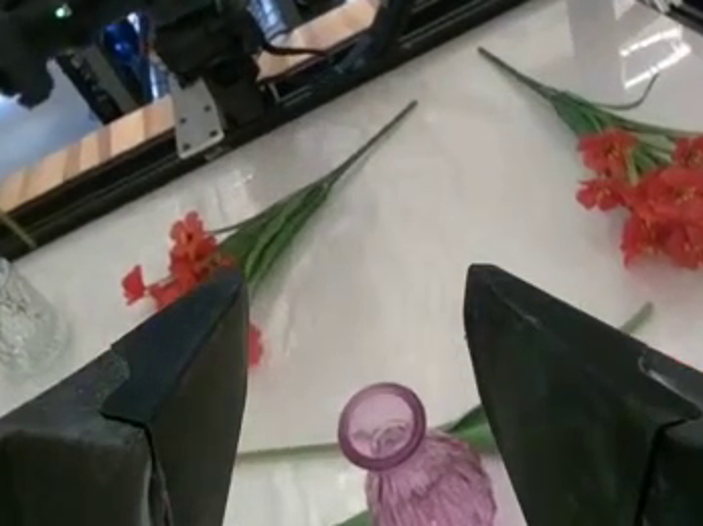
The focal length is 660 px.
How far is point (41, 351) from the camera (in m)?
0.55
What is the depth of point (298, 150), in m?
0.63
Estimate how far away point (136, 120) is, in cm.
81.2
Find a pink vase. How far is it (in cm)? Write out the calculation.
Pixel: (432, 502)
Edges: (366, 490), (467, 447)
Apparent size = √((467 − 366)² + (490 − 447)²) = 110 px
Physical size ≈ 5.1 cm
Distance from the camera = focal length × physical size / apparent size = 660 × 5.1 / 110 = 30.6 cm
